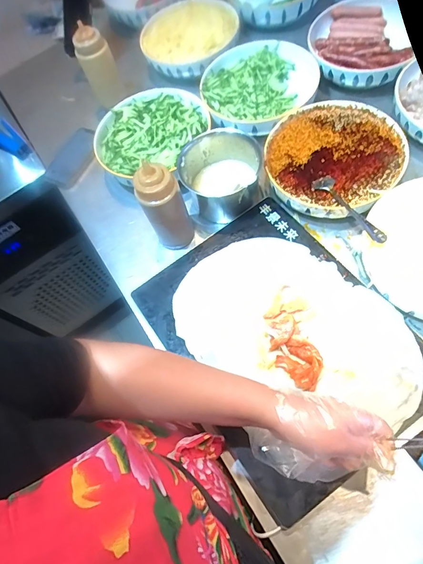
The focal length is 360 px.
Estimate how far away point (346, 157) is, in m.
0.59
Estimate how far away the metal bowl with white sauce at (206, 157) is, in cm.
64.9
